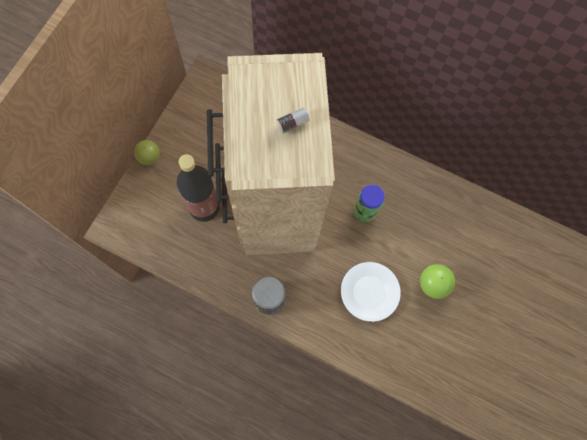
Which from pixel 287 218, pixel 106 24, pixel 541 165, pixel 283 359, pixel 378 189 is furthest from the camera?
pixel 283 359

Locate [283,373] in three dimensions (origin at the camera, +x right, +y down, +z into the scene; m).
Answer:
(-0.036, 0.551, 2.075)

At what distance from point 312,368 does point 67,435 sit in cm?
88.0

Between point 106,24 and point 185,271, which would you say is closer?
point 106,24

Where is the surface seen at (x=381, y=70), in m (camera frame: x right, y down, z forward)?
(0.271, -0.459, 1.773)

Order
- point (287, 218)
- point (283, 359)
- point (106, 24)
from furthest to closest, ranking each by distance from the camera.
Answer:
point (283, 359)
point (106, 24)
point (287, 218)

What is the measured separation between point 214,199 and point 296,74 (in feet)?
1.41

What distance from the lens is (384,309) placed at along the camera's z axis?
1.37 meters

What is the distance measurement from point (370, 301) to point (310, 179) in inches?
20.52

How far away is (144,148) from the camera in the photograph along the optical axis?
4.643 ft

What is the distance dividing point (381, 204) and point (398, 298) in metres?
0.23

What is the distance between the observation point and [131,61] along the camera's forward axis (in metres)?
1.39

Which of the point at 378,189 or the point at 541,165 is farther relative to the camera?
the point at 541,165

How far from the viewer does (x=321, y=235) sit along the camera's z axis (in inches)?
56.16

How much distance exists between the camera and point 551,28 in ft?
4.31

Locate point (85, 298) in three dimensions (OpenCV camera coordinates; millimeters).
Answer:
(-765, 290, 2129)

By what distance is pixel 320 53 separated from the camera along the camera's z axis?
3.357 feet

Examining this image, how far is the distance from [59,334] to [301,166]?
1505 millimetres

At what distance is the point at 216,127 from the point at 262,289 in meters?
0.47

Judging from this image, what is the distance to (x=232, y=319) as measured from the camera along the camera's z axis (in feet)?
6.97

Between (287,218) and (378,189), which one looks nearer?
(287,218)

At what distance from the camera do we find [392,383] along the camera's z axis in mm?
1333

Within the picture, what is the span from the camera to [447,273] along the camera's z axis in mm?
1337
